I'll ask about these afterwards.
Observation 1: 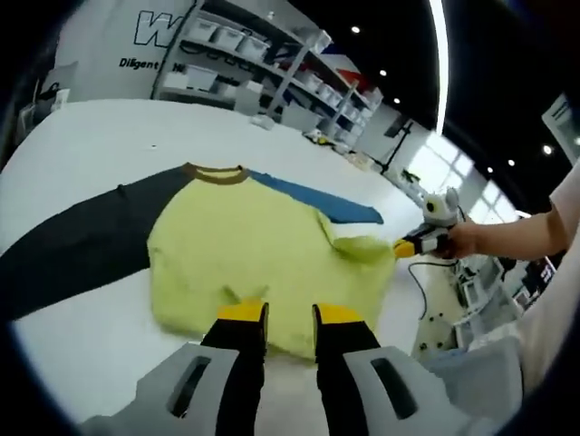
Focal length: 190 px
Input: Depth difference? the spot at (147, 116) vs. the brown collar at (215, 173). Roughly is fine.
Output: 8 cm
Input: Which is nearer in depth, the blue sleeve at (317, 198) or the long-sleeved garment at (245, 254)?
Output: The long-sleeved garment
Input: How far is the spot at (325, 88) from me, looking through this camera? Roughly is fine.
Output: 265 cm
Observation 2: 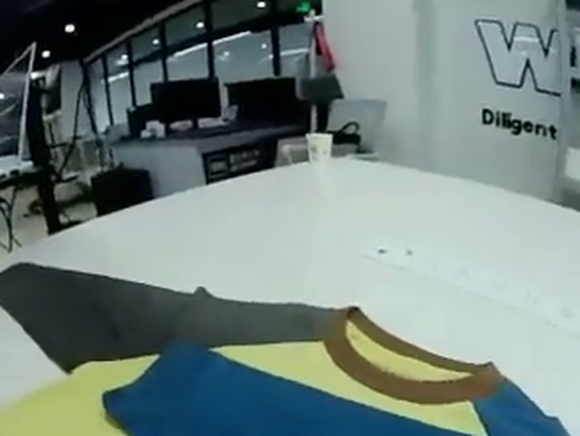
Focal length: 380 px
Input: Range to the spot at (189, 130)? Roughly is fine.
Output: 266 cm
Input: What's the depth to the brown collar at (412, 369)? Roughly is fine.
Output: 23 cm
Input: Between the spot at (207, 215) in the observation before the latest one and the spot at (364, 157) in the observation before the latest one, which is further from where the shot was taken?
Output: The spot at (364, 157) in the observation before the latest one
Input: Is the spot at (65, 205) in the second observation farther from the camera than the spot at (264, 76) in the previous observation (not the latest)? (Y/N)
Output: Y
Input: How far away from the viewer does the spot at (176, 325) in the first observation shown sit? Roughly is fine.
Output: 12 cm
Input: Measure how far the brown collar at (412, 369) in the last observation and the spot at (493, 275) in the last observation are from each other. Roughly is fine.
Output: 22 cm
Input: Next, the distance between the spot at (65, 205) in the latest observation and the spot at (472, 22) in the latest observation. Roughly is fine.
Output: 420 cm
